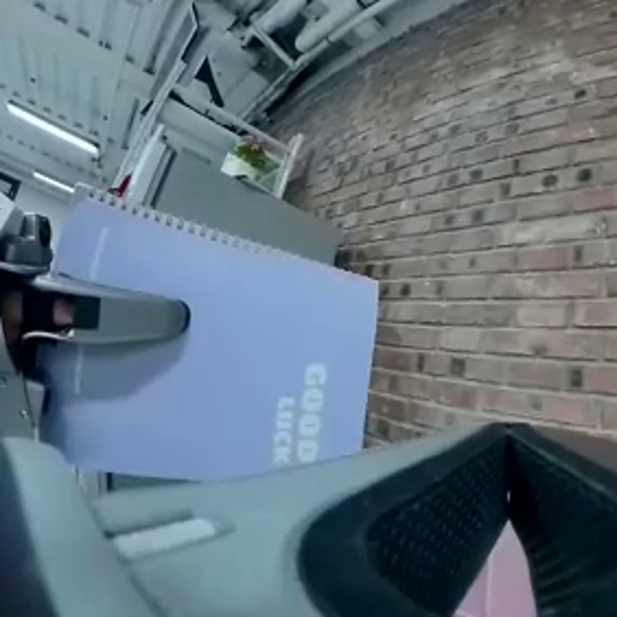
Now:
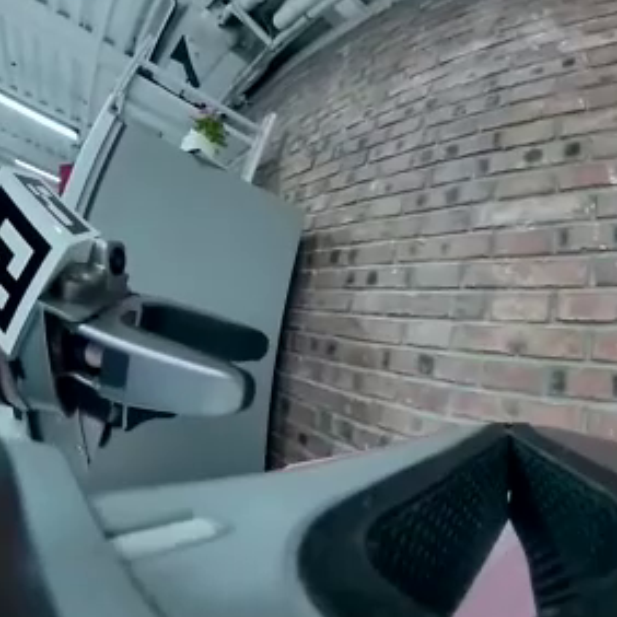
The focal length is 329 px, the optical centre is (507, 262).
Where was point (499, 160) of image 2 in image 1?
[520, 185]
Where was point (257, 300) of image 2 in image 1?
hidden
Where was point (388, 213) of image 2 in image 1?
[418, 231]
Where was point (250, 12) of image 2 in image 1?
[271, 34]
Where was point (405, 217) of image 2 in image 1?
[435, 235]
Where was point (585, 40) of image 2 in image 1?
[594, 72]
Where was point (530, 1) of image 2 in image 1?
[543, 31]
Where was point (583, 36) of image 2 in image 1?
[592, 67]
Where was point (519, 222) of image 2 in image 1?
[539, 240]
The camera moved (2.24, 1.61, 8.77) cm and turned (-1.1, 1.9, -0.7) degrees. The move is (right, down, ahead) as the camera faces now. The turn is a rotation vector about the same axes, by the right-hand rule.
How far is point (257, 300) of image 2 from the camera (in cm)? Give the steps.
In image 1: hidden, so can't triangulate
Depth ≈ 68.3 cm
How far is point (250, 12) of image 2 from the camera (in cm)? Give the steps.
In image 1: (271, 34)
Lens distortion: too large to triangulate
Depth ≈ 114.5 cm
